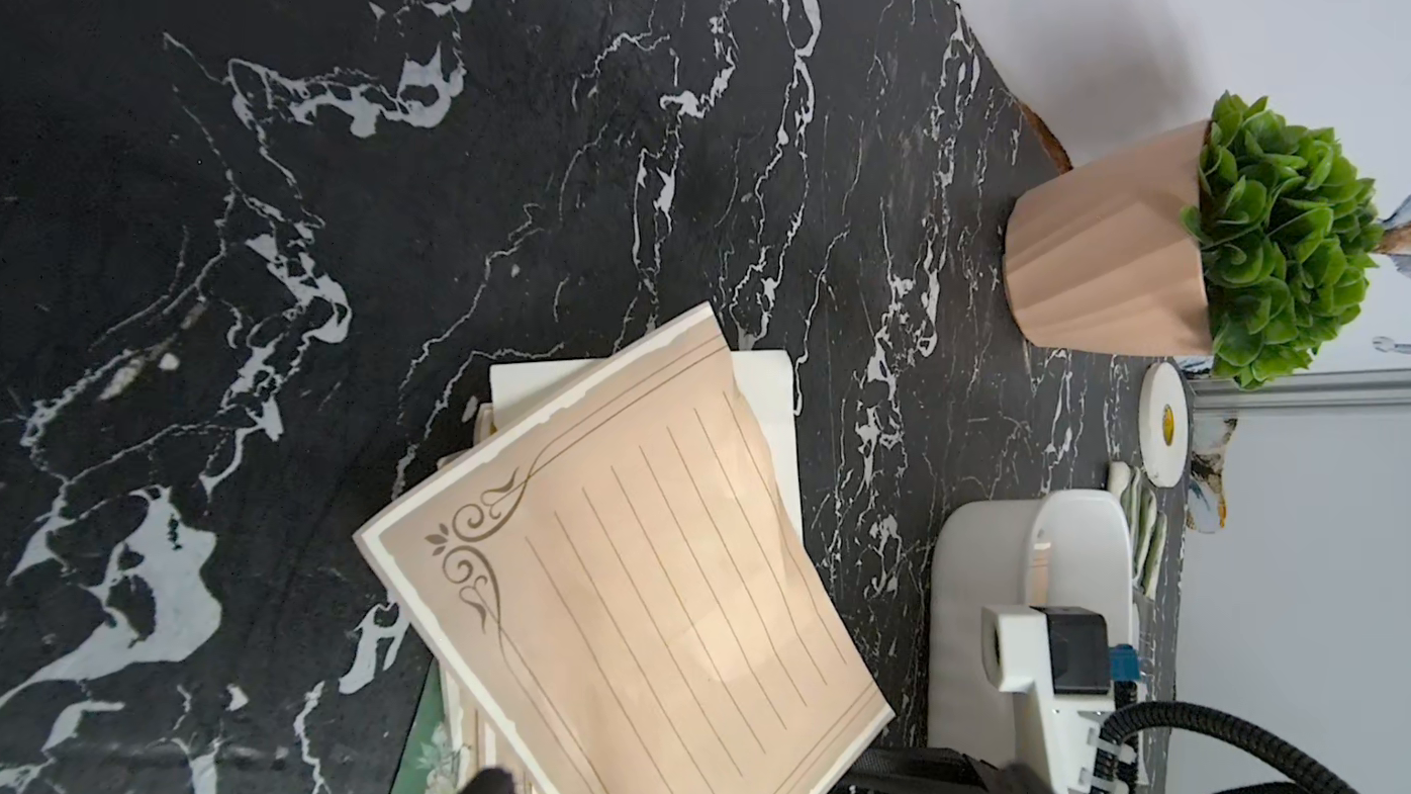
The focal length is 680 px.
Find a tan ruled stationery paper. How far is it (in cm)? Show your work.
Position in the image: (593, 565)
Edges: (511, 747), (800, 546)
Span in the image = sqrt((800 - 511)^2 + (747 - 546)^2) = 352 px
True span: about 11.8 cm
Distance = focal length * true span / span in the image = 680 * 11.8 / 352 = 22.8 cm
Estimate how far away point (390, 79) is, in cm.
20.0
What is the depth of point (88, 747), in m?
0.15
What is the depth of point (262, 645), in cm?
17.7
